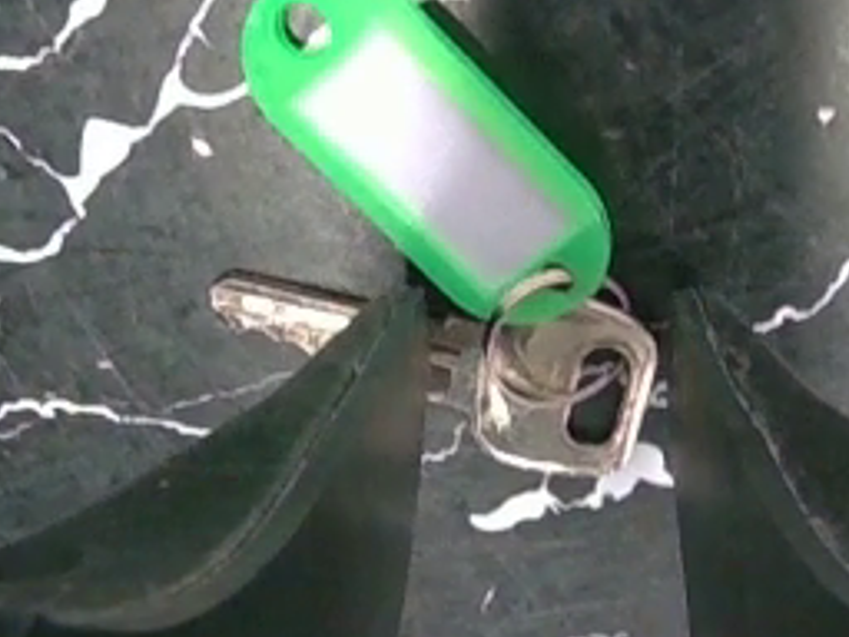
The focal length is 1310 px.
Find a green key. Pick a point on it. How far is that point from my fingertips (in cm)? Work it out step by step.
Where the fingertips would meet: pixel (545, 322), depth ≈ 14.9 cm
Green key: pixel (363, 84), depth ≈ 14.1 cm
Forward = object depth − fingertip depth = 14.1 − 14.9 = -0.8 cm
Right of the fingertips ≈ -2.0 cm
Down from the fingertips ≈ -2.7 cm
Distance = √(forward² + right² + down²) = √((-0.8)² + (-2.0)² + (-2.7)²) = 3.5 cm
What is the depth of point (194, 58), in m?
0.146
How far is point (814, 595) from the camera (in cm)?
6.9
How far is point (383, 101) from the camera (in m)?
0.141
